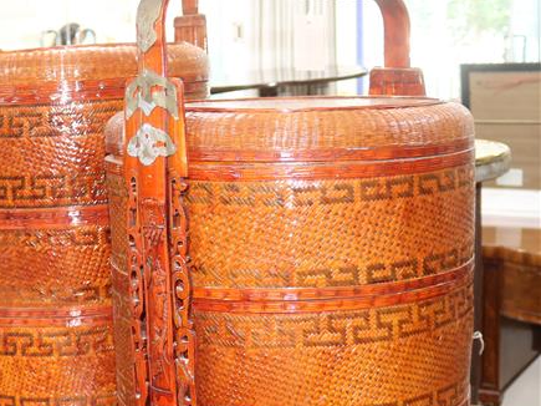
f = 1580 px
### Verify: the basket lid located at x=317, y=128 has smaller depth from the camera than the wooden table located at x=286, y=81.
Yep.

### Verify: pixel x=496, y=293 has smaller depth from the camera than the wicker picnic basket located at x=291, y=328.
Nope.

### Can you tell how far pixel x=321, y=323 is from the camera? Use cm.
It's 198.8cm away.

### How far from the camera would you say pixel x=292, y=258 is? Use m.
1.976m from the camera.

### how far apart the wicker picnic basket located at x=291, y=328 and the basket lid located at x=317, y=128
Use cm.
Best guess: 25.1cm.

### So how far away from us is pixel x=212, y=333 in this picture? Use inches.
Roughly 79.4in.

